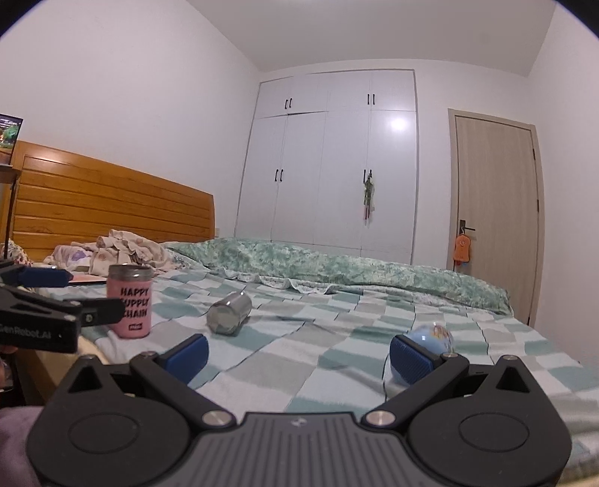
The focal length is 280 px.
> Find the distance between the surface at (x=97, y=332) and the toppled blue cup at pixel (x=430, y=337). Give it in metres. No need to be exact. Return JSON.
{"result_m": 0.49}
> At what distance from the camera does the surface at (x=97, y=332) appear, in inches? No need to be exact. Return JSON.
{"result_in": 13}
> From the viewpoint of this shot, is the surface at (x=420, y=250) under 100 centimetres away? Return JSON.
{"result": false}
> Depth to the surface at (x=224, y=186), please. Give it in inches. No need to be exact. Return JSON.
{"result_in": 102}
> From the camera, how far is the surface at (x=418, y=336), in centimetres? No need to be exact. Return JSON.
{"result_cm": 33}
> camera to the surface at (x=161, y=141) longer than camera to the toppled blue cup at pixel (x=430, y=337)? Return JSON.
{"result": true}
